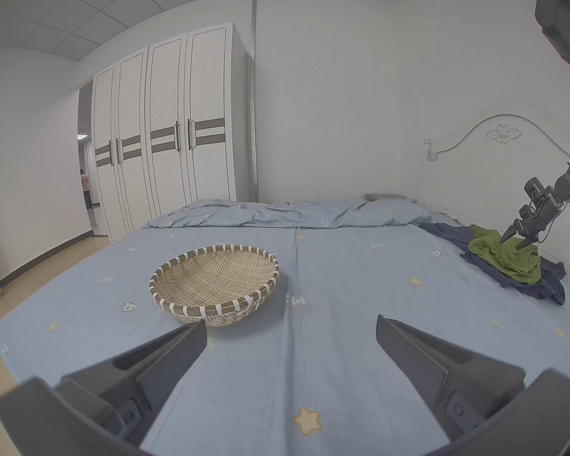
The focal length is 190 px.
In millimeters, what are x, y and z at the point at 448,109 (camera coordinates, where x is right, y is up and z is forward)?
(1133, 837, 893)

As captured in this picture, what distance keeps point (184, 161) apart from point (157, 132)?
0.363 meters

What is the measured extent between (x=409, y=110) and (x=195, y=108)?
6.256 feet

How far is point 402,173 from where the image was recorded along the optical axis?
172.5 cm

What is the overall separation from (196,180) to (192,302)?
4.112 ft

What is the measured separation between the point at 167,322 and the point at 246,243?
418 millimetres

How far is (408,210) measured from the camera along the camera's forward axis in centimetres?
92.2

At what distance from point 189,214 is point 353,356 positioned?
3.447 ft

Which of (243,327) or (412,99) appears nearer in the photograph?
(243,327)

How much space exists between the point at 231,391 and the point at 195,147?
152.3 cm

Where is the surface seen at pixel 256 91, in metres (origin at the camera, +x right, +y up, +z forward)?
(-0.295, 1.347, 1.594)

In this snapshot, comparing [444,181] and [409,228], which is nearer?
[409,228]

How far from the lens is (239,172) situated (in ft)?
4.952

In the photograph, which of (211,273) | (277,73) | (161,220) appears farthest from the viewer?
(277,73)

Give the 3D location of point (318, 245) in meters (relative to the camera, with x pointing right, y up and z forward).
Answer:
(0.124, -0.063, 0.682)

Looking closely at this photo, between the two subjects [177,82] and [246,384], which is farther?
[177,82]

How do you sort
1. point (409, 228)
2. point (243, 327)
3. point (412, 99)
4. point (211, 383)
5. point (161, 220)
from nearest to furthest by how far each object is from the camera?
1. point (211, 383)
2. point (243, 327)
3. point (409, 228)
4. point (161, 220)
5. point (412, 99)

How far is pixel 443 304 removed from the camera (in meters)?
0.327

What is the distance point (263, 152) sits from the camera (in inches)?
70.78

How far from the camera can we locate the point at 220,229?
0.890 meters

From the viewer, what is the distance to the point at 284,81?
155.8 cm

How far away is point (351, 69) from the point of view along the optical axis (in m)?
1.470

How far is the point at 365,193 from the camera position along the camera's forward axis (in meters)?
1.871
